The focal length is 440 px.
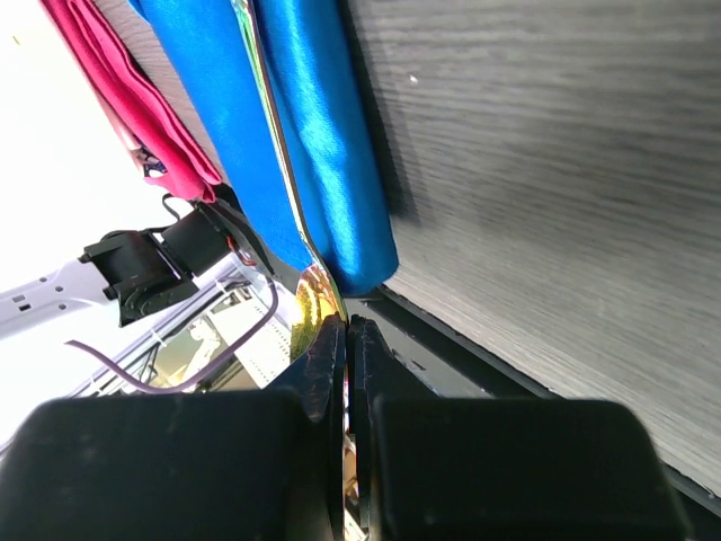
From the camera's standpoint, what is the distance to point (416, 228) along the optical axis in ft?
0.47

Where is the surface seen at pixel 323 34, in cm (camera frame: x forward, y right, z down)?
(9.5, -0.8, -5.1)

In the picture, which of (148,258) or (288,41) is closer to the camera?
(288,41)

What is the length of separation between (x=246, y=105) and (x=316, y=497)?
112 millimetres

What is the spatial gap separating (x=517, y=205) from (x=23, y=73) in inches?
25.60

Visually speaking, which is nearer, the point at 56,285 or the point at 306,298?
the point at 306,298

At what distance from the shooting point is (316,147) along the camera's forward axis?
114 millimetres

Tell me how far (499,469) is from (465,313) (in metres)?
0.13

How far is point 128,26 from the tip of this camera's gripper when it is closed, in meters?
0.24

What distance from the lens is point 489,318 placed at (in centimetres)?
14.8

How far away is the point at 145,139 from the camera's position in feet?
1.22

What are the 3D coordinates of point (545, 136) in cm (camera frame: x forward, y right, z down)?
(7.8, 3.3, -2.4)

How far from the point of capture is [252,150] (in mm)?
145

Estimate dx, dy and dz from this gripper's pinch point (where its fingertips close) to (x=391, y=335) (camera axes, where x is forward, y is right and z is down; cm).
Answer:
(11.8, 2.0, 2.1)

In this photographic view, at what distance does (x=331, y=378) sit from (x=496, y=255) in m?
0.06

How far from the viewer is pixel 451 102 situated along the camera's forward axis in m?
0.09

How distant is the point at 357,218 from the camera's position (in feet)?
0.41

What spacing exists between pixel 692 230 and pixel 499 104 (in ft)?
0.13

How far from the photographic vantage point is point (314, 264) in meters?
0.15

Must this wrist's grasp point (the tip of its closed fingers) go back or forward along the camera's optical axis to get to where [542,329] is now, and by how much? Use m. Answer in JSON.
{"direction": "back", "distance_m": 0.024}

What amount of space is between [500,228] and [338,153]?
0.147 feet

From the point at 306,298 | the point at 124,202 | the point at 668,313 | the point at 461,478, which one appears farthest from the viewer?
the point at 124,202

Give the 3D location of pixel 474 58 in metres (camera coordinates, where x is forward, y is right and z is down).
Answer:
(0.079, 0.020, -0.038)

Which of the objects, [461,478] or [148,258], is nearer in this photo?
[461,478]

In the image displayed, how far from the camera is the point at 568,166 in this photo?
0.08 meters

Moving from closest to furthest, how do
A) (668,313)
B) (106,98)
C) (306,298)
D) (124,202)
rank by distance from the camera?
(668,313), (306,298), (106,98), (124,202)

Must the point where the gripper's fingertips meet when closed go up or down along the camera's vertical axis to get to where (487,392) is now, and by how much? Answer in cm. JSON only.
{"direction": "down", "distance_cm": 3.9}
